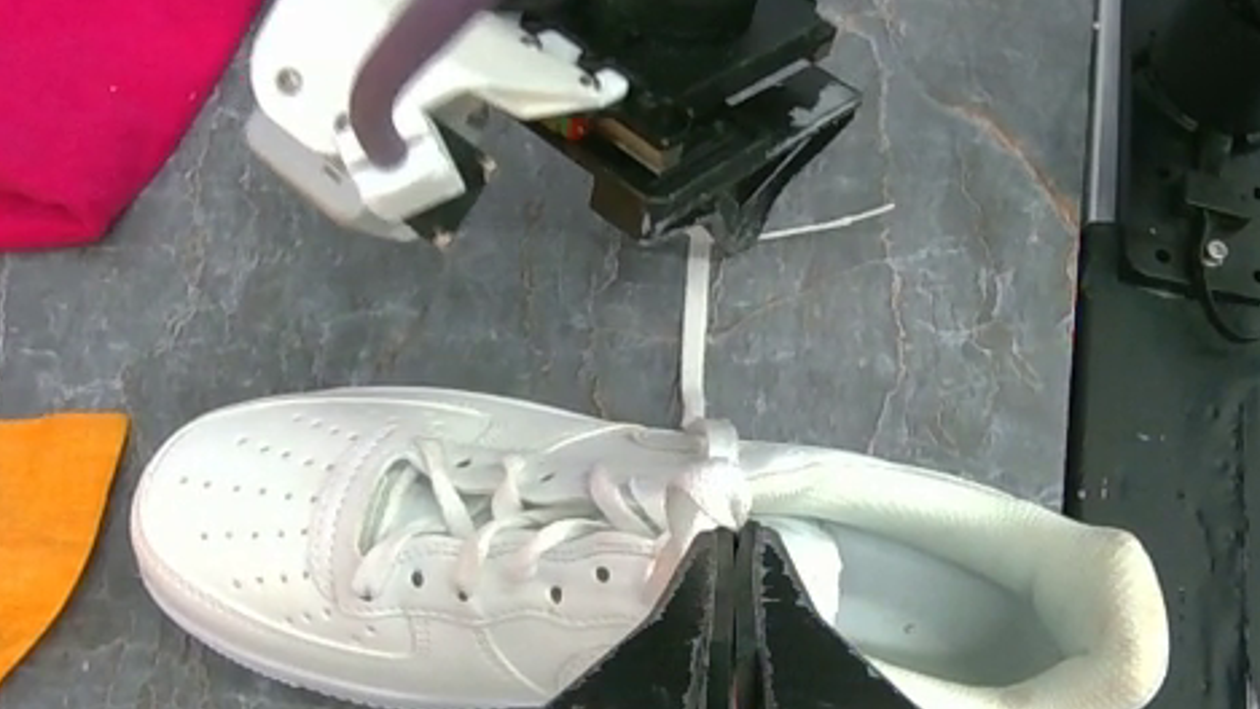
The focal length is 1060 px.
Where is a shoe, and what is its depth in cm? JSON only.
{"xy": [385, 546], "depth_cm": 26.4}
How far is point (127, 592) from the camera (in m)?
0.326
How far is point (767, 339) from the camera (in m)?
0.386
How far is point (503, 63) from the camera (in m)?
0.246
